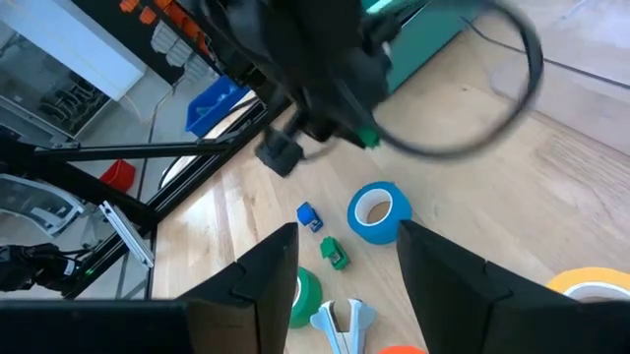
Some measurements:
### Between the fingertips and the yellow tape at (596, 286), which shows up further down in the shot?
the yellow tape at (596, 286)

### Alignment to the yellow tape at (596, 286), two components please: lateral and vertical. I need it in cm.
right by 16.1, down by 7.4

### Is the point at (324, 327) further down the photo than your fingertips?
yes

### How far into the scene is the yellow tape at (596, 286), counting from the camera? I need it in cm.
19.4

